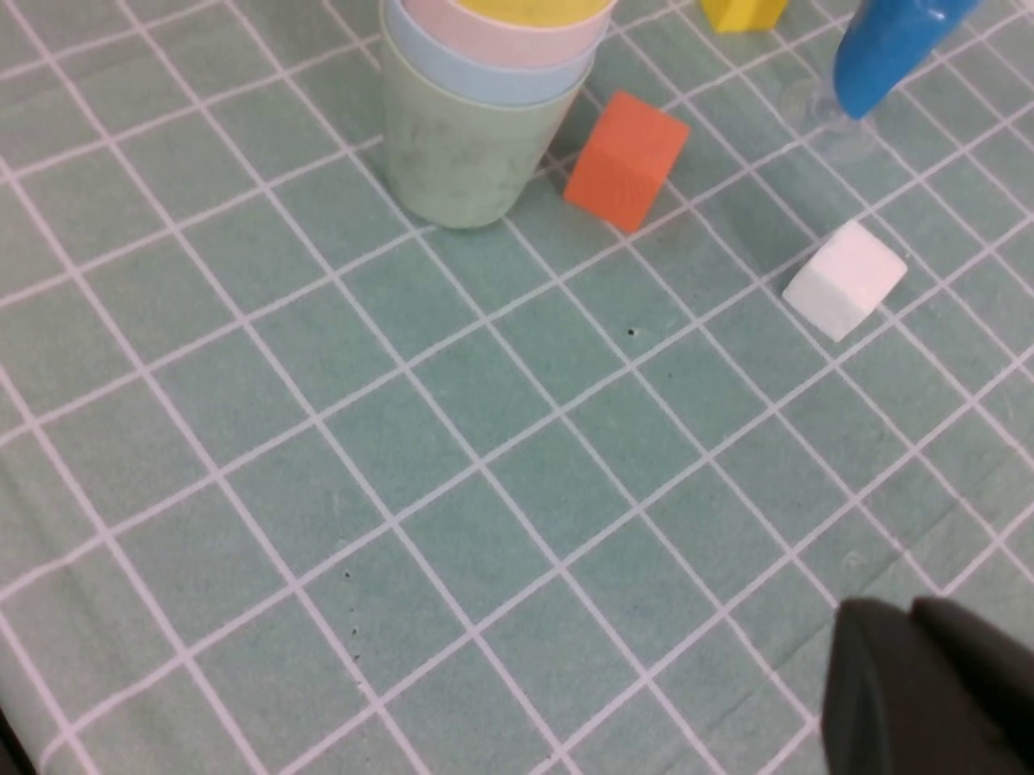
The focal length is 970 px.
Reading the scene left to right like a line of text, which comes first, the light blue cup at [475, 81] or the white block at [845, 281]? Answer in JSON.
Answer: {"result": "the light blue cup"}
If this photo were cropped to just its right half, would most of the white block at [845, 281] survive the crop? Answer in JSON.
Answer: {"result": "yes"}
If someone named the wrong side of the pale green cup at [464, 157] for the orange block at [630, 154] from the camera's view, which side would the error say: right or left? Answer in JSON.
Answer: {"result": "left"}
